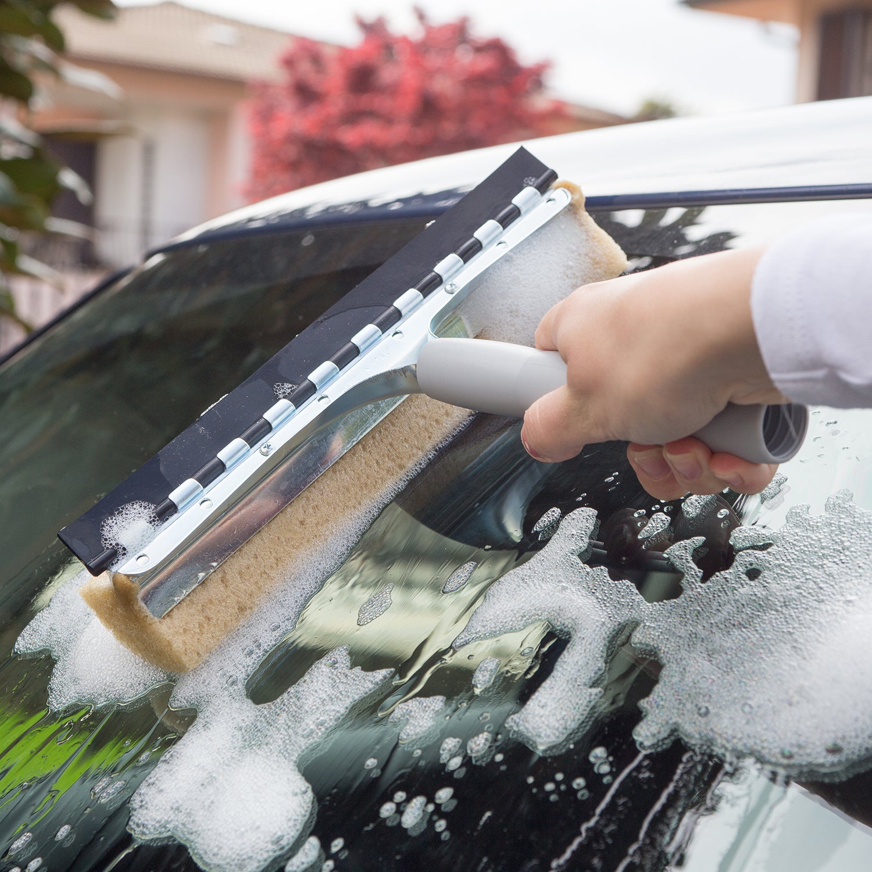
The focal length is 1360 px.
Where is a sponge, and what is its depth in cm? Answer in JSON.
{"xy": [364, 462], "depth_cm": 58.4}
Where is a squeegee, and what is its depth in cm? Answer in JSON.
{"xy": [357, 399], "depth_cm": 56.4}
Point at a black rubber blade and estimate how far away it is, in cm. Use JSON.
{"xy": [303, 354], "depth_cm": 56.6}
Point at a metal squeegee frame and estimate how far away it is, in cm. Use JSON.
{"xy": [324, 410], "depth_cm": 54.9}
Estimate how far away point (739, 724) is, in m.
0.427
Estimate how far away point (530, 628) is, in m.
0.476
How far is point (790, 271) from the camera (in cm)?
41.0
